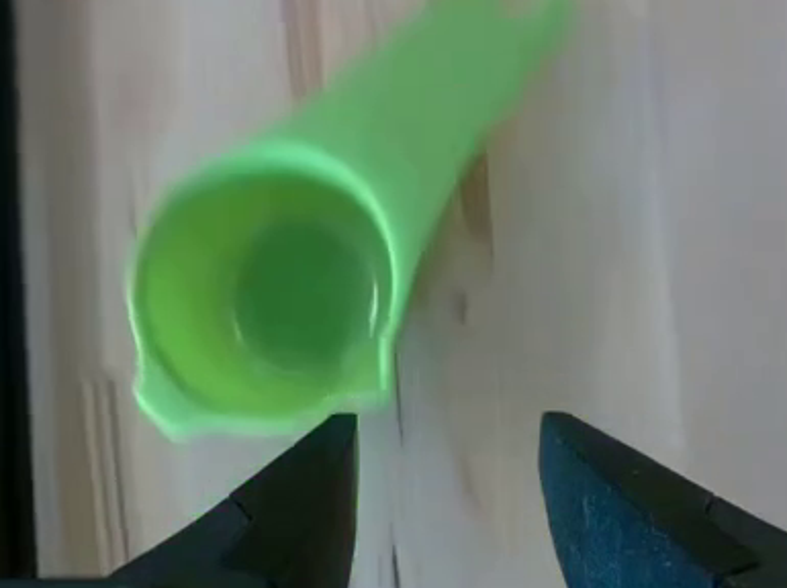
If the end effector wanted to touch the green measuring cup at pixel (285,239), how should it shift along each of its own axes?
left 3.8 cm / up 2.0 cm / forward 6.7 cm

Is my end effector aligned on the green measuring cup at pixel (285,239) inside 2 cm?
no

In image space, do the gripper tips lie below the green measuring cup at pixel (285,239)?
yes

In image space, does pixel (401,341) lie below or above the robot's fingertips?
above

